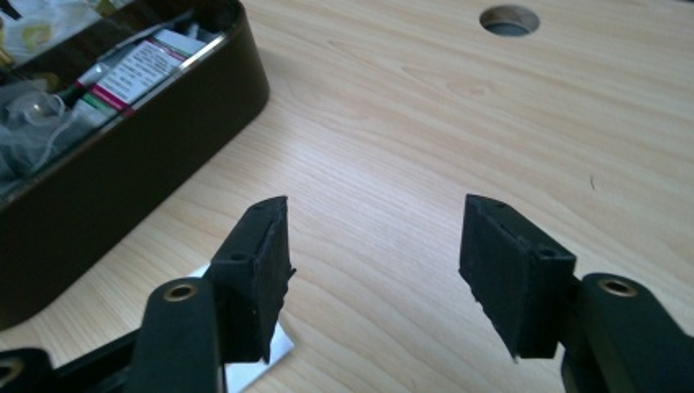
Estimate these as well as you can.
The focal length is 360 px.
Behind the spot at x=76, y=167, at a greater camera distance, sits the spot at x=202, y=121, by 5 cm.
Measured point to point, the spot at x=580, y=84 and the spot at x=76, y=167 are 32 cm apart.
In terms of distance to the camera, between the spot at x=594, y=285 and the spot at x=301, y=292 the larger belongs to the spot at x=301, y=292.
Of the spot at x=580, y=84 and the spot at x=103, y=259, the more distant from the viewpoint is the spot at x=580, y=84.
